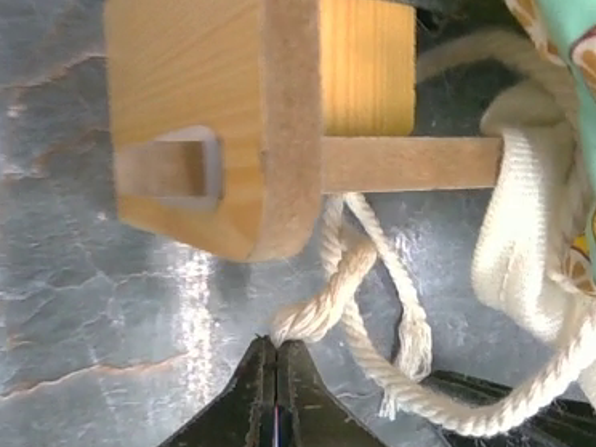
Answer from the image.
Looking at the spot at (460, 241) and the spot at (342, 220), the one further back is the spot at (460, 241).
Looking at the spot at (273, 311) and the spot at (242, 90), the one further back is the spot at (273, 311).
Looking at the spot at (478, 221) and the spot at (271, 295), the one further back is the spot at (478, 221).
